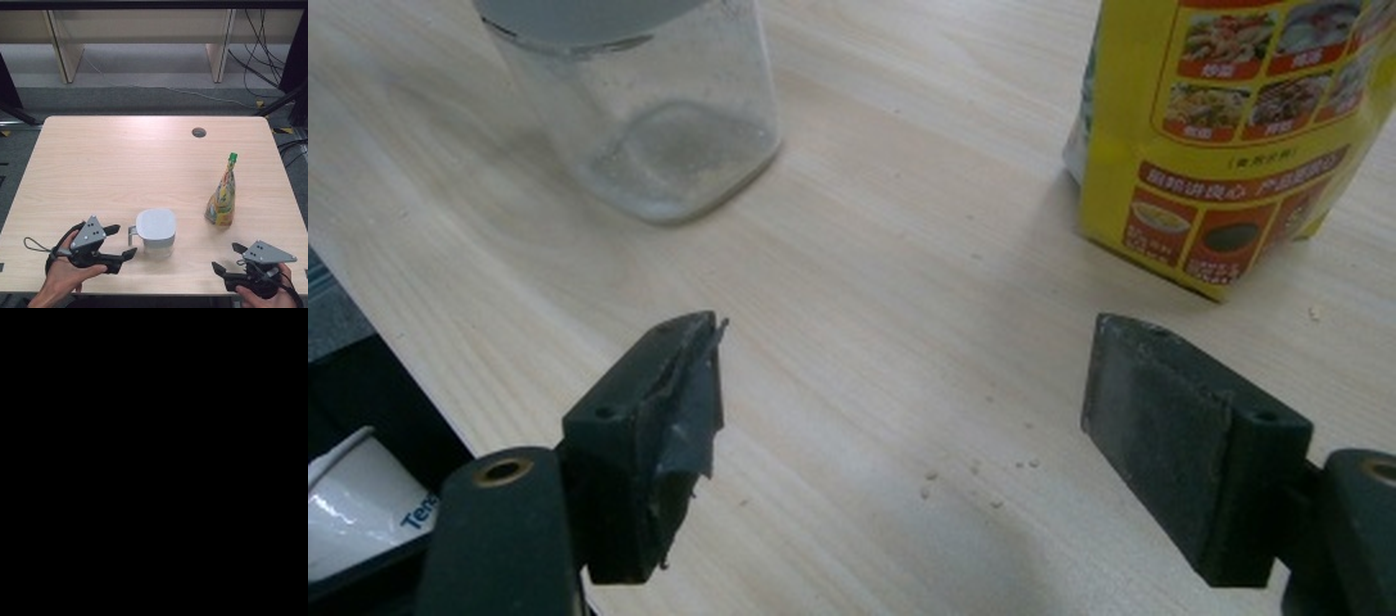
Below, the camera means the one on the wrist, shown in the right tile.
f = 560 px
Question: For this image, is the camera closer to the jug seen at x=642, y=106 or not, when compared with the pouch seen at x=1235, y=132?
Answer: no

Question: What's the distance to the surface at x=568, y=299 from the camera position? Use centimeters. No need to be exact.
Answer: Roughly 19 cm.

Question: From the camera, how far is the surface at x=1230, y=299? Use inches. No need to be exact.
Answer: I'd say 6 in.

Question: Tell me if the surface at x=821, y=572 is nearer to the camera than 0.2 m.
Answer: yes

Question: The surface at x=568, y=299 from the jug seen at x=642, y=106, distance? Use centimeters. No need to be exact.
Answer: 7 cm

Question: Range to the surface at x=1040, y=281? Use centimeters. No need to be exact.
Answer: Maybe 17 cm.

